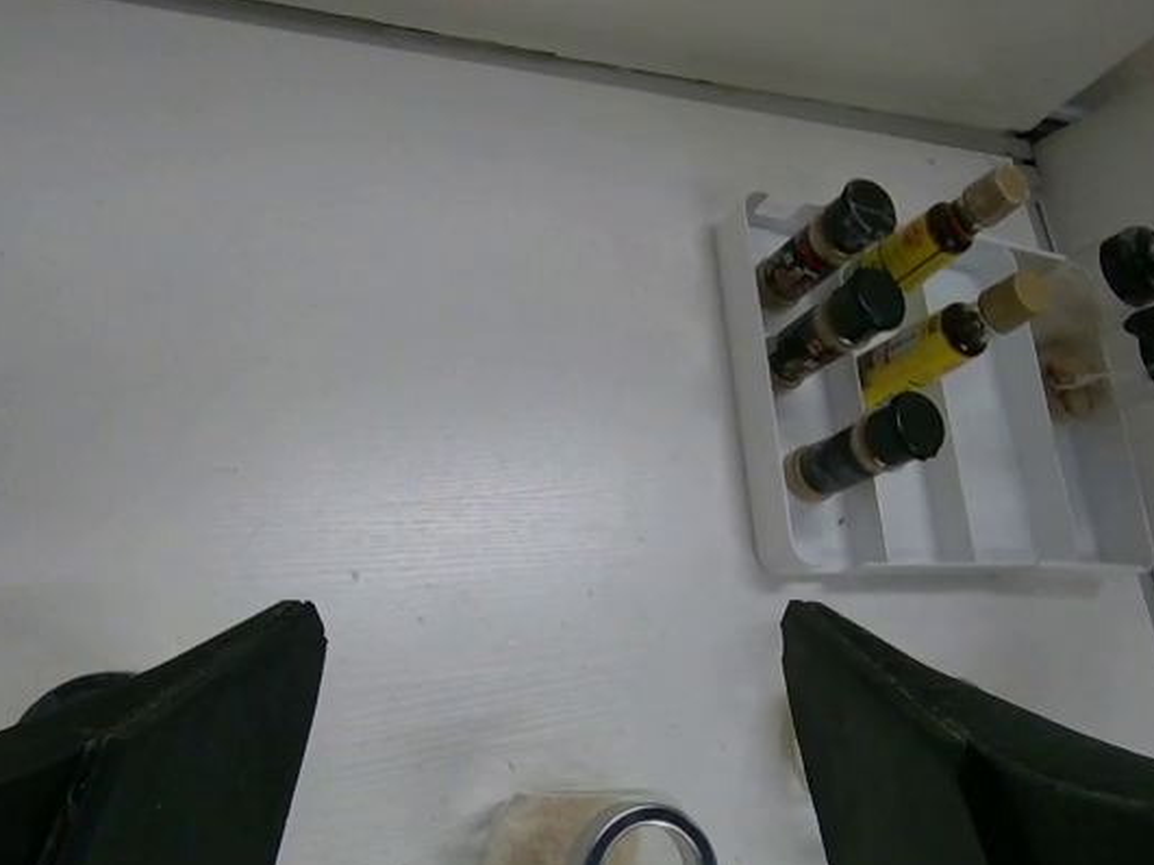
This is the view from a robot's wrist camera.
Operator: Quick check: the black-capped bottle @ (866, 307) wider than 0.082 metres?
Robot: no
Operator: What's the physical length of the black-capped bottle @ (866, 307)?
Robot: 0.093 metres
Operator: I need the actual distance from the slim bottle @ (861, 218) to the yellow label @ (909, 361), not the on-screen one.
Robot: 0.097 metres
